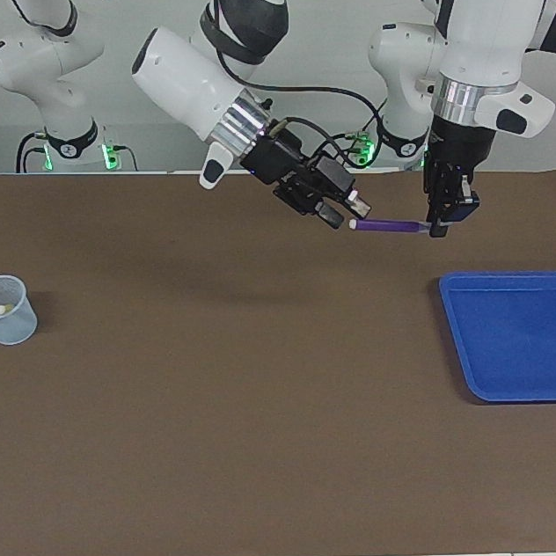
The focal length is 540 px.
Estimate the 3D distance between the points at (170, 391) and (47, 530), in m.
0.275
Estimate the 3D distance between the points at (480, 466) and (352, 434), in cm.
20.6
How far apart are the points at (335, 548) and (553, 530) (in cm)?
33.3
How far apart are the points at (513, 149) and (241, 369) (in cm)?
164.3
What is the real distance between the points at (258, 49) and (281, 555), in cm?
70.1
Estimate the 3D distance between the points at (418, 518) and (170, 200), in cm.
77.9
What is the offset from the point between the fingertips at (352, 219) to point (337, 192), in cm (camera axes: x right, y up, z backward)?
-3.2, 2.7, 6.6
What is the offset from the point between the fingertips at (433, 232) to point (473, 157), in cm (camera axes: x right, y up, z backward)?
0.6, 8.0, 11.9
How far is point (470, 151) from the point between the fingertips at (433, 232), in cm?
15.1
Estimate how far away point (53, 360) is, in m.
0.964
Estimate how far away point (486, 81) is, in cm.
57.5
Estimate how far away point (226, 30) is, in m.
0.666
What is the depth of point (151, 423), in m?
0.899
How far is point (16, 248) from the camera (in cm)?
110.7
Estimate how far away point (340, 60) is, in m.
1.724
